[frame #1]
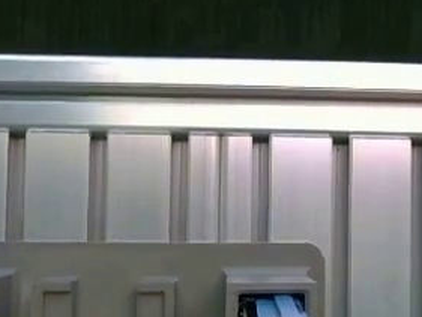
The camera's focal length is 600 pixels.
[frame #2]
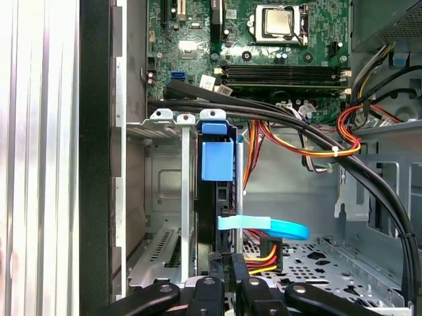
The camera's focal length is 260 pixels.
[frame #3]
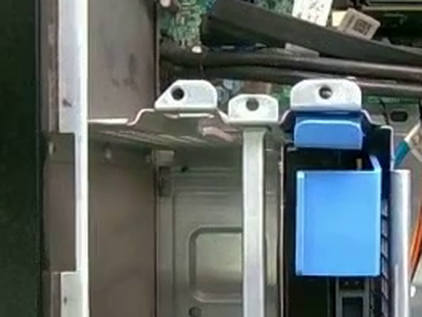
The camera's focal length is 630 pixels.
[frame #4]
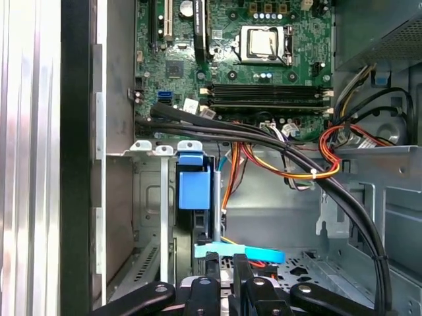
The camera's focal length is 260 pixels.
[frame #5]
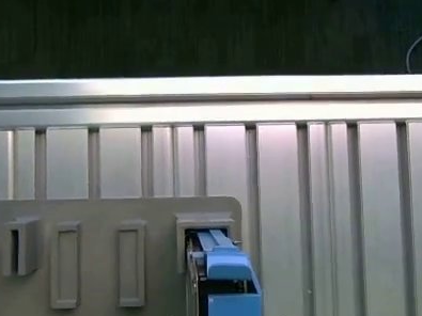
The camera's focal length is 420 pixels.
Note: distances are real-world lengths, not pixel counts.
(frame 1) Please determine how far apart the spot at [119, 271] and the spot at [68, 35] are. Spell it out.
Nine hundred thirty-nine millimetres

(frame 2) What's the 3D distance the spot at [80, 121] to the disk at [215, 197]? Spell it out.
Ninety-nine millimetres

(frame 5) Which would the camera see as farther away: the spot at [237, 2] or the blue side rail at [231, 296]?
The spot at [237, 2]

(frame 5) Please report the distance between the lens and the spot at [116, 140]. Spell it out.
Three hundred nineteen millimetres

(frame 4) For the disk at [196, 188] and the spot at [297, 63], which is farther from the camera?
The spot at [297, 63]

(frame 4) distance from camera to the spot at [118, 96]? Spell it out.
Two hundred sixty-five millimetres

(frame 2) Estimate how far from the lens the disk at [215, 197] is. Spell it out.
One hundred eighty-two millimetres

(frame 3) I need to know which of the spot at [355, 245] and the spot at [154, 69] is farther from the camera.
The spot at [154, 69]

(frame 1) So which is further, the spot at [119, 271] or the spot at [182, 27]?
The spot at [182, 27]

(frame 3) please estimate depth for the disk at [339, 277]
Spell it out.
One hundred fifty-six millimetres

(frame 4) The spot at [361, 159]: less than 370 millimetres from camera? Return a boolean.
True

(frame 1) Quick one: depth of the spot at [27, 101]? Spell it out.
Two hundred ninety-nine millimetres

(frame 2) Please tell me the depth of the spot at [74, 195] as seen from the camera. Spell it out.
Three hundred thirty-five millimetres

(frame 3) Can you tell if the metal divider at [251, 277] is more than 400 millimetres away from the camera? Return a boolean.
False

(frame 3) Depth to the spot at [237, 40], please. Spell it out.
Two hundred fifty-five millimetres

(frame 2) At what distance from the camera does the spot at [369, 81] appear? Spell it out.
Three hundred twenty-four millimetres

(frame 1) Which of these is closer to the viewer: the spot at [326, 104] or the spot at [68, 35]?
The spot at [326, 104]

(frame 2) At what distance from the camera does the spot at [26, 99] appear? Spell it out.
Three hundred thirty-one millimetres

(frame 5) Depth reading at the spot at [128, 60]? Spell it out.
One thousand one hundred thirty-eight millimetres

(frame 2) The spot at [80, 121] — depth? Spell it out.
One hundred fifty-eight millimetres

